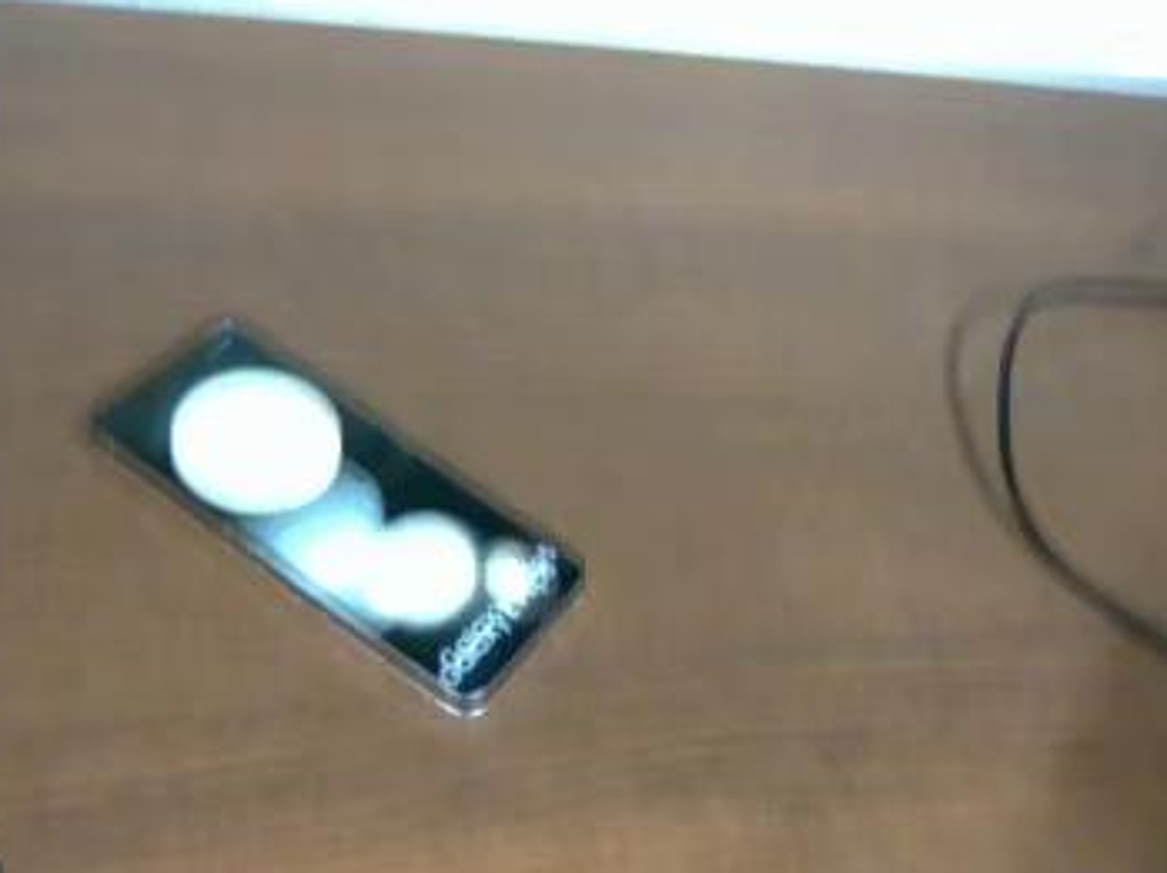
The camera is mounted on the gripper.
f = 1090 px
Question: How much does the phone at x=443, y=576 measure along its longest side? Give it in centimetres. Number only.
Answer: 16.6

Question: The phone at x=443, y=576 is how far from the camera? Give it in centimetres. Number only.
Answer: 35.8

